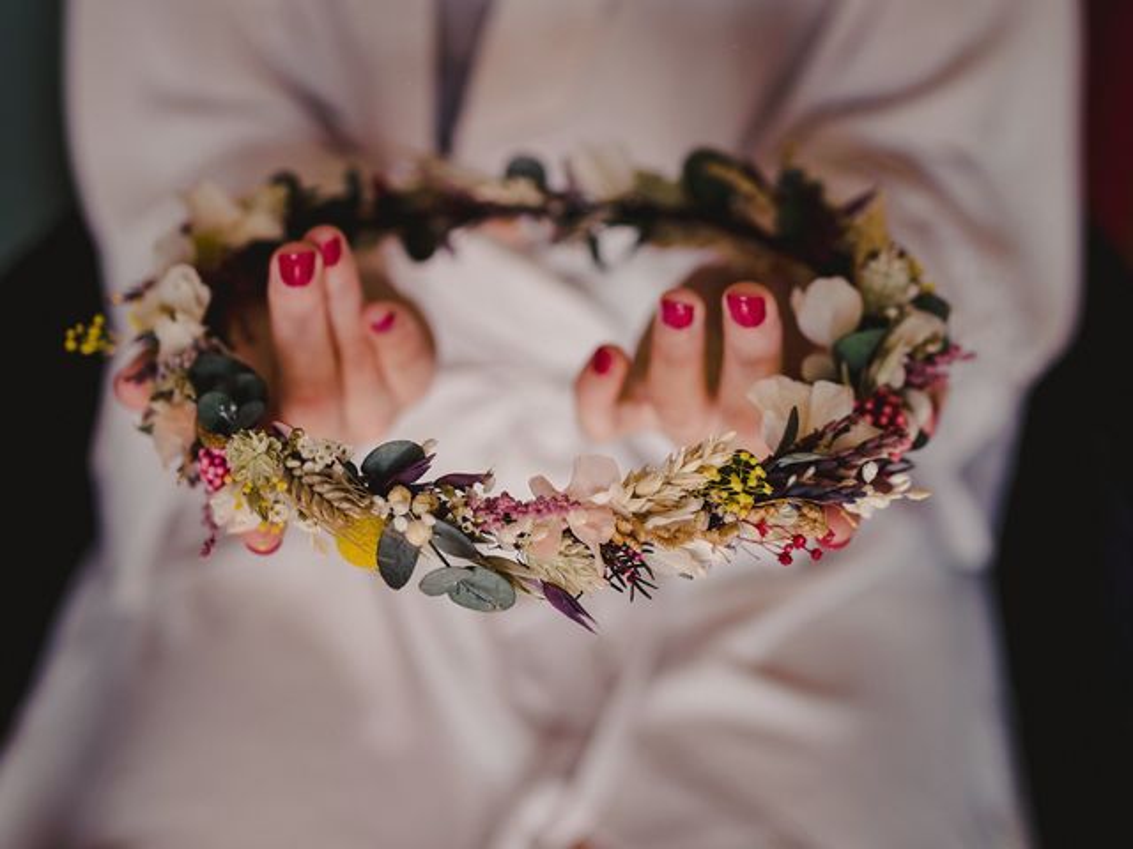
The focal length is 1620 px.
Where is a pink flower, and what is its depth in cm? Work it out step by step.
Location: (586, 504)
Edges: (551, 556), (604, 457)
Size in the image = √((604 - 551)² + (556 - 457)²) = 112 px
True size ≈ 2.8 cm
Distance = focal length × true size / size in the image = 1620 × 2.8 / 112 = 40.5 cm
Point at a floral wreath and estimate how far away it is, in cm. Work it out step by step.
Location: (597, 503)
Edges: (73, 347), (944, 382)
Size in the image = √((944 - 73)² + (382 - 347)²) = 872 px
True size ≈ 22.7 cm
Distance = focal length × true size / size in the image = 1620 × 22.7 / 872 = 42.2 cm
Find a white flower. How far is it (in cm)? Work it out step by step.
Location: (802, 400)
Edges: (751, 402), (852, 400)
Size in the image = √((852 - 751)² + (402 - 400)²) = 101 px
True size ≈ 2.6 cm
Distance = focal length × true size / size in the image = 1620 × 2.6 / 101 = 41.7 cm
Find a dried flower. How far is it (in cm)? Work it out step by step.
Location: (827, 310)
Edges: (799, 322), (861, 296)
Size in the image = √((861 - 799)² + (322 - 296)²) = 67 px
True size ≈ 1.9 cm
Distance = focal length × true size / size in the image = 1620 × 1.9 / 67 = 45.9 cm
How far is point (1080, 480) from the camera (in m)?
0.605
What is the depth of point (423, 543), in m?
0.397
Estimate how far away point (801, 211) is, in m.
0.499
